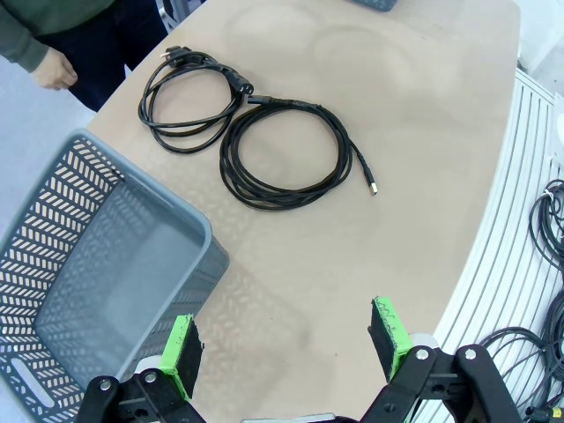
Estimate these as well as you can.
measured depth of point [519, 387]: 16.8 in.
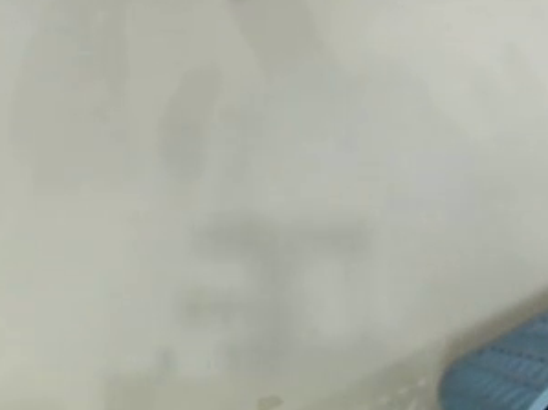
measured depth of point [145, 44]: 13.3 in.
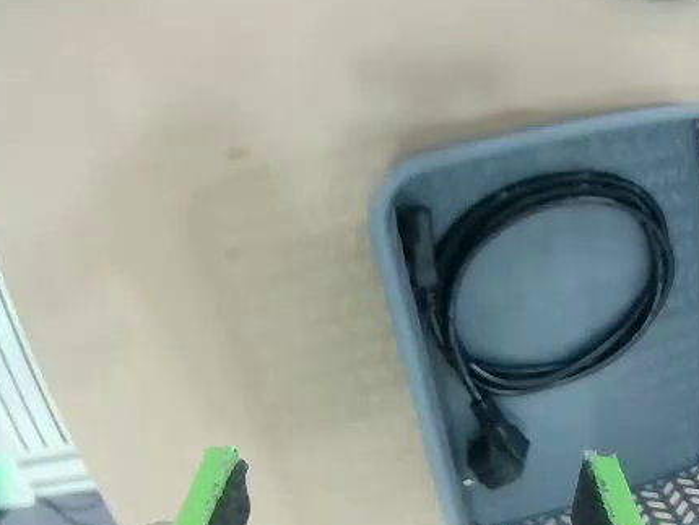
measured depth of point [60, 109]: 13.1 in.
